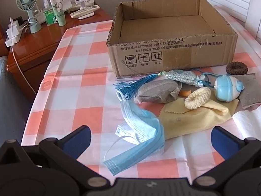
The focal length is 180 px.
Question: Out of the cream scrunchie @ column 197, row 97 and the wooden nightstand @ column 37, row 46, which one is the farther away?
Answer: wooden nightstand

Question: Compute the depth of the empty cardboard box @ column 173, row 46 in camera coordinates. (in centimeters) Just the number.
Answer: 33.2

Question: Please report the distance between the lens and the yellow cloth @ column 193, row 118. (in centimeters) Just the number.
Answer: 28.2

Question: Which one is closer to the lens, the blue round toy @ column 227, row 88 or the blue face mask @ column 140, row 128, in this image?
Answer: blue face mask

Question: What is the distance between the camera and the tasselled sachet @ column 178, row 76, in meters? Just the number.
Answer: 0.326

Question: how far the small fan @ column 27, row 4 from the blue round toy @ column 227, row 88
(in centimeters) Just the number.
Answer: 84.4

